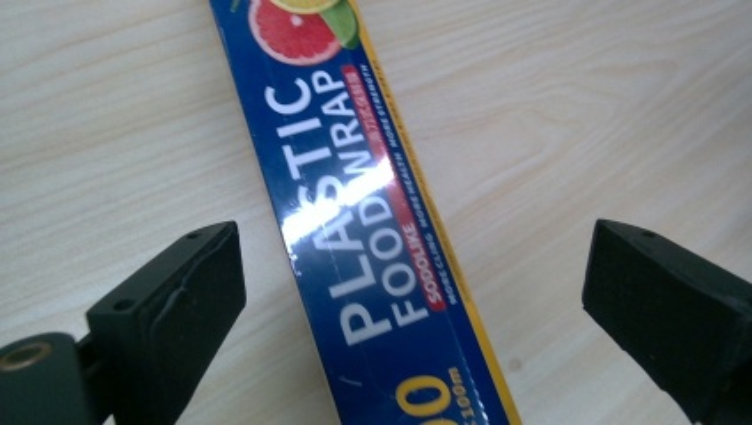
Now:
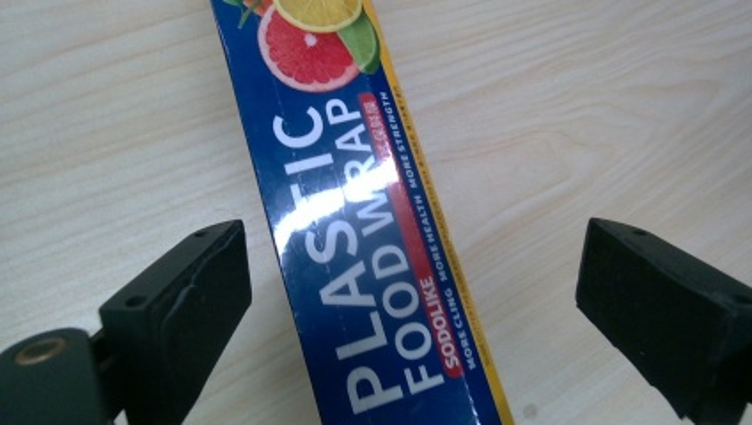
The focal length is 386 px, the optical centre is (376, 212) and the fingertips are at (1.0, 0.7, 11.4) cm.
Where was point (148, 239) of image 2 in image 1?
[151, 215]
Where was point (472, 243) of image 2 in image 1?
[455, 212]
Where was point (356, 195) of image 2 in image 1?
[342, 154]
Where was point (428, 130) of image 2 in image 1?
[408, 110]
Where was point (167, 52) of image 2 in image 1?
[164, 45]
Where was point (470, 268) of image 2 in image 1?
[455, 234]
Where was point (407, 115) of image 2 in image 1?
[385, 85]
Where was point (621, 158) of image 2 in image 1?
[590, 132]
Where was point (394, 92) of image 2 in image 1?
[373, 65]
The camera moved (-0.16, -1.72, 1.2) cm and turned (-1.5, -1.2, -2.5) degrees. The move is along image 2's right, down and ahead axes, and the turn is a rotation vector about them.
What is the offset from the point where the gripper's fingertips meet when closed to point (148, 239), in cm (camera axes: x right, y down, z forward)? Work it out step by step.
In image 1: (151, 215)
Lens distortion: small
Without the rotation = (151, 215) rotated by (1.5, 1.2, 2.5) degrees = (162, 195)
Shift in y = 195 - 239 = -44 px
Pixels from centre = 195 - 212 = -17 px
Depth = (focal length × move down - pixels from centre × move ahead) / shift = (386 × (-1.72) - (-17) × 1.2) / (-44) = (-663.92 - (-20.4)) / (-44) = -643.52 / (-44) = 14.6 cm
Right of the camera = (x - centre x) × depth / focal length = (148 - 376) × 14.6 / 386 = -8.6 cm
Down from the camera = (y - centre y) × depth / focal length = (239 - 212) × 14.6 / 386 = 1.0 cm
From the fingertips = (right, down, depth) - fingertips = (-8.6, 1.0, 14.6) - (1.0, 0.7, 11.4) = (-9.6, 0.3, 3.2) cm
If I closed now, would that point be between the fingertips? no
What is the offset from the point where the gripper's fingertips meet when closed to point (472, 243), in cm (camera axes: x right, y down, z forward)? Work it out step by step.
In image 1: (455, 212)
Lens distortion: small
Without the rotation = (455, 212) rotated by (1.5, 1.2, 2.5) degrees = (464, 206)
Shift in y = 206 - 243 = -37 px
Pixels from centre = 206 - 212 = -6 px
Depth = (focal length × move down - pixels from centre × move ahead) / shift = (386 × (-1.72) - (-6) × 1.2) / (-37) = (-663.92 - (-7.2)) / (-37) = -656.72 / (-37) = 17.7 cm
Right of the camera = (x - centre x) × depth / focal length = (472 - 376) × 17.7 / 386 = 4.4 cm
Down from the camera = (y - centre y) × depth / focal length = (243 - 212) × 17.7 / 386 = 1.4 cm
From the fingertips = (right, down, depth) - fingertips = (4.4, 1.4, 17.7) - (1.0, 0.7, 11.4) = (3.4, 0.7, 6.3) cm
If I closed now, would that point be between the fingertips? no
